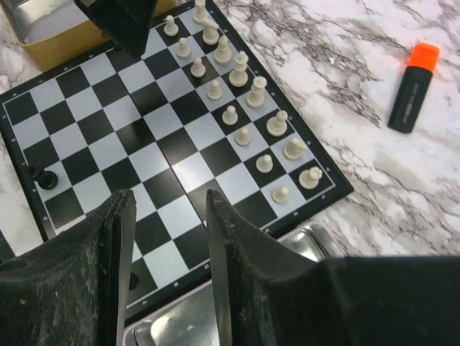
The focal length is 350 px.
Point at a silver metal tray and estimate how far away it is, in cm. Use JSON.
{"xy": [180, 325], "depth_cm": 31.4}
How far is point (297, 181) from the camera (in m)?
0.34
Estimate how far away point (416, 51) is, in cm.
38.1
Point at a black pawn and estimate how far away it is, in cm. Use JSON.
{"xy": [44, 177], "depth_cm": 33.6}
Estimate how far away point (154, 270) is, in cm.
32.1
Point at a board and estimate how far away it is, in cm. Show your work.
Pixel: (111, 122)
Edge pixels: (38, 225), (275, 85)
Size in the image = sqrt((275 - 38)**2 + (225 - 85)**2) = 275 px
True size ~ 28.0 cm
Depth = focal length * true size / size in the image = 350 * 28.0 / 275 = 35.6 cm
